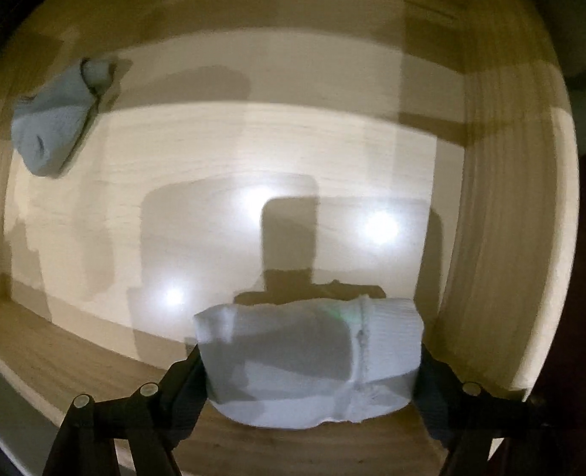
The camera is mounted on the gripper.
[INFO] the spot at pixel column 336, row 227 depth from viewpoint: 12.7 cm
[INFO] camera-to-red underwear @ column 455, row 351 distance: not in this picture
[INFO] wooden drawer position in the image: column 502, row 232
